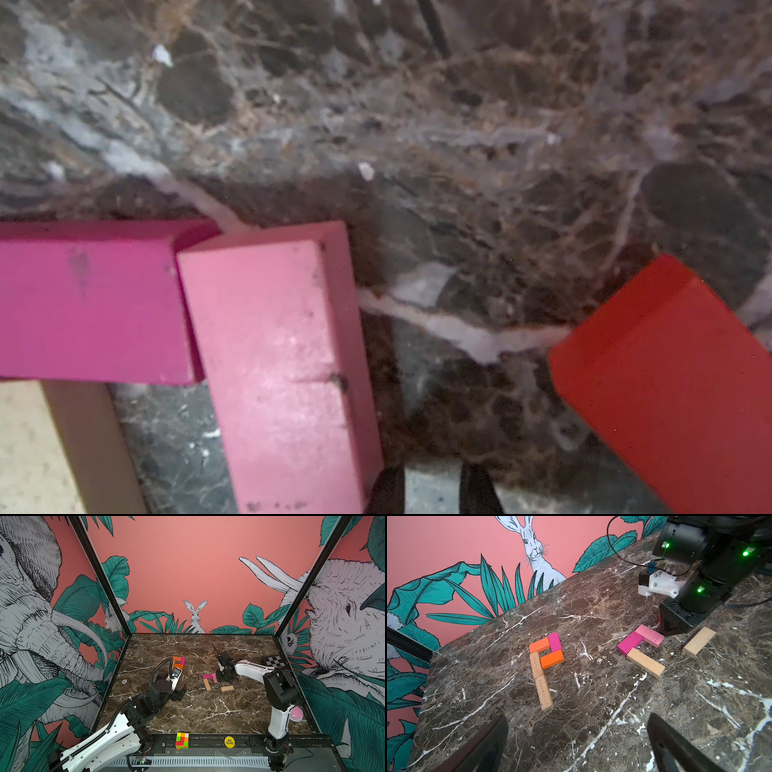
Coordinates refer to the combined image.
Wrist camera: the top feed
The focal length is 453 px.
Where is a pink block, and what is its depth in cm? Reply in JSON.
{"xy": [291, 380], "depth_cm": 8.6}
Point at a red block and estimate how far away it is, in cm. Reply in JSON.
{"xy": [731, 435], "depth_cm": 7.7}
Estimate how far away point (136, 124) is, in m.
0.095
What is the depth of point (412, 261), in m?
0.093
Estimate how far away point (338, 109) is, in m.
0.088
